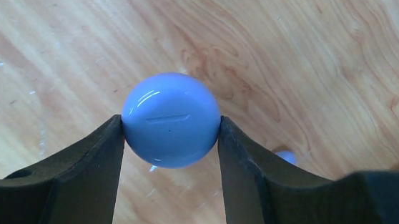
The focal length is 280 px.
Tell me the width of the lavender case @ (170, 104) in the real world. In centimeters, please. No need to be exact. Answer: The lavender case @ (170, 104): about 5 centimeters.
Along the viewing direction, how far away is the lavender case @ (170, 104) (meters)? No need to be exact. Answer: That's 0.13 meters.
